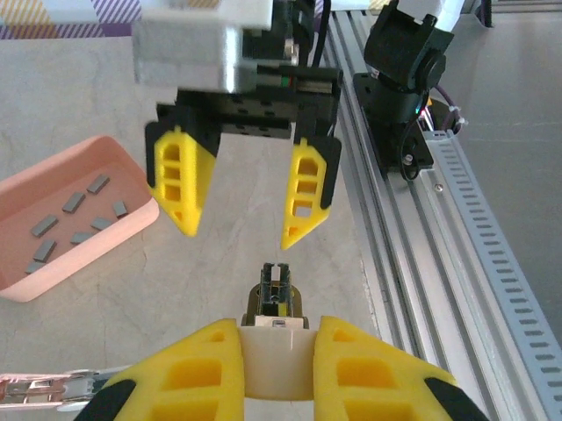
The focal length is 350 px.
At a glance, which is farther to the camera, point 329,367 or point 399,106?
point 399,106

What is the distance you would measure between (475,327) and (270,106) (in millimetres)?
301

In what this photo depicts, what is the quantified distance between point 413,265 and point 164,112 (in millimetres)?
297

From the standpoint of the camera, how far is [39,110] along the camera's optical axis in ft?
1.649

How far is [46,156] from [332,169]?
0.432 metres

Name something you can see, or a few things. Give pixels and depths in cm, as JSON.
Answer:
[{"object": "stapler", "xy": [274, 303], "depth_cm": 10.0}]

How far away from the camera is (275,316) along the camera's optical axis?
0.312ft

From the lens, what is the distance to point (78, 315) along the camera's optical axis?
13.19 inches

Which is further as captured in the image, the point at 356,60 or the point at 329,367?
the point at 356,60

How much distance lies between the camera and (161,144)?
0.193m

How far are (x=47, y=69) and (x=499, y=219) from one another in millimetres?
702

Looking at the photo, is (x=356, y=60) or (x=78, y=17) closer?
(x=356, y=60)

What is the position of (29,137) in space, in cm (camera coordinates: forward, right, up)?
(47.1, -34.1, 10.3)

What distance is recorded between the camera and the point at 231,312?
339 millimetres

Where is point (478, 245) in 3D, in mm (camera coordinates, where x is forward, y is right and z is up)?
(385, 228, -38)

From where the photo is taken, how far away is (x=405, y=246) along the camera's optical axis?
38.4 centimetres

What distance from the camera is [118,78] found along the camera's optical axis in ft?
1.802

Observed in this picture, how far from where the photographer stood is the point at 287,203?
0.192 metres
